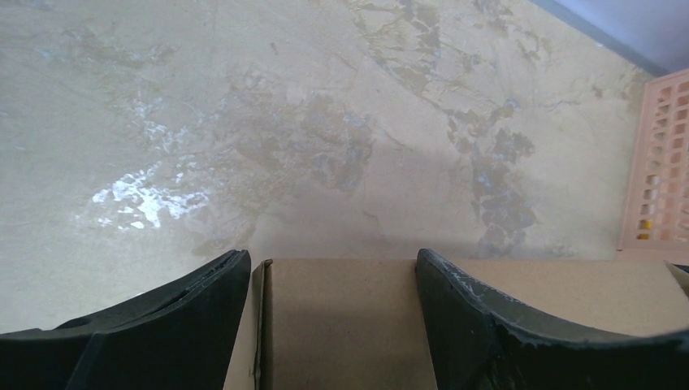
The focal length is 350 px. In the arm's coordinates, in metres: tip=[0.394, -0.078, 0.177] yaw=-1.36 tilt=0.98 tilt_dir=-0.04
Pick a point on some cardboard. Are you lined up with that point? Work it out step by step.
Cardboard: at (343, 329)
Where the gripper would land if it went straight down: (331, 257)
Error right in the picture ≈ 0.001 m
Error up in the picture ≈ -0.027 m
Picture right, in the arm's axes = (cos(yaw), sin(yaw)) = (cos(-1.36), sin(-1.36)) = (0.209, -0.978)
Picture up, in the arm's axes = (-sin(yaw), cos(yaw)) = (0.978, 0.209)
Move = error right · picture right + error up · picture up = 0.001 · (0.209, -0.978) + (-0.027) · (0.978, 0.209) = (-0.026, -0.007) m
Target = tip + move = (0.394, -0.078) + (-0.026, -0.007) = (0.368, -0.085) m
Distance to move = √((-0.026)² + (-0.007)²) = 0.027 m
Lined up (within 0.02 m)? 0.027 ≥ 0.02, so no
